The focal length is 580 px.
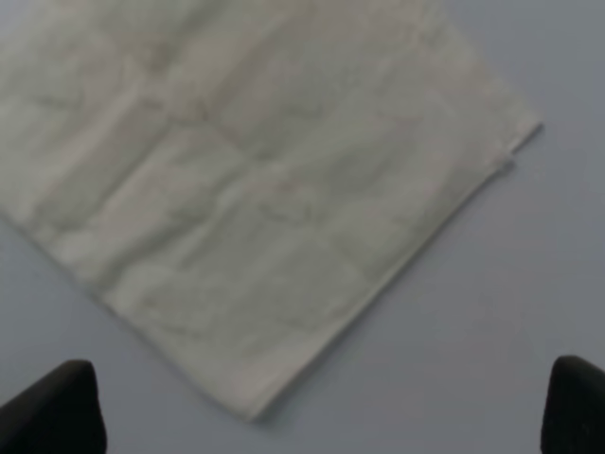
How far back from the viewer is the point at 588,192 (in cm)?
34.7

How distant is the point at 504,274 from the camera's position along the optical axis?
1.149ft

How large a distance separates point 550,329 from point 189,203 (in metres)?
0.23

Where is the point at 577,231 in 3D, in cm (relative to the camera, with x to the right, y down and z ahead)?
(16.6, 0.3, 35.1)

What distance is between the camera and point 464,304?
1.151ft

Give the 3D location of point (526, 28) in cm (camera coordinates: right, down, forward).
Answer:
(12.8, -11.3, 33.3)

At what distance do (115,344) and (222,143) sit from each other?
13.1cm

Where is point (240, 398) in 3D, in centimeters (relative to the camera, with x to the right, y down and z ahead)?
(-3.6, 10.1, 34.1)

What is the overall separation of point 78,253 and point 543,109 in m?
0.28

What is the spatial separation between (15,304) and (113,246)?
2.49 inches

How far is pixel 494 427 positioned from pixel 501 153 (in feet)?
0.56

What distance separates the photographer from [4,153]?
1.036ft

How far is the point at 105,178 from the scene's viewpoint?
12.60 inches

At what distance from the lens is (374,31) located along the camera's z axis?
0.33m

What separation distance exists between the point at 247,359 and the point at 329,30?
7.65 inches

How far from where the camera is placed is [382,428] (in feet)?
1.16

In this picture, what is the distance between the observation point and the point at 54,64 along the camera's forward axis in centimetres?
31.2

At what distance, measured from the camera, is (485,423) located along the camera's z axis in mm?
364
